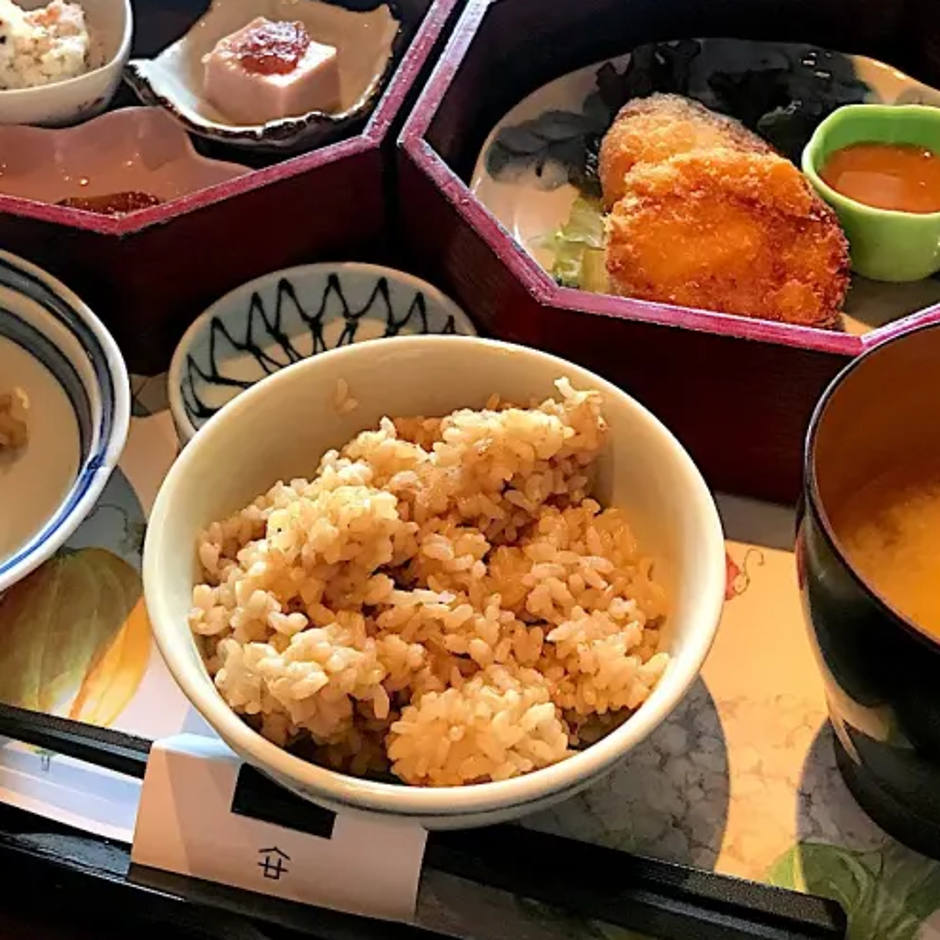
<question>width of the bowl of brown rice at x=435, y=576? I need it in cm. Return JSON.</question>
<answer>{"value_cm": 11.0}</answer>
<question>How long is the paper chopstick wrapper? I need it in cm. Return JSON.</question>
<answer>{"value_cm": 5.4}</answer>
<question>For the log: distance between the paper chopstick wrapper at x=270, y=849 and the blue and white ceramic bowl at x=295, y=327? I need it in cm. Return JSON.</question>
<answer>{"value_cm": 14.3}</answer>
